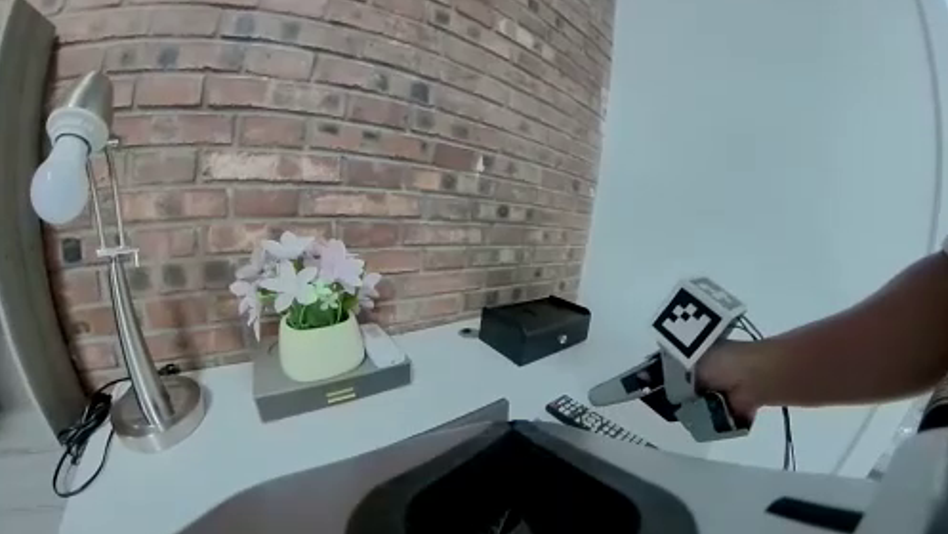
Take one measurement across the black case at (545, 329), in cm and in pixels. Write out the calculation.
Physical size: about 25.8 cm
Opposite edges: (482, 339), (587, 323)
Size in the image = sqrt((587 - 482)^2 + (339 - 323)^2) = 106 px
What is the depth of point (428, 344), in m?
0.613
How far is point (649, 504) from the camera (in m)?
0.053
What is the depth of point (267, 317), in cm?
42.5
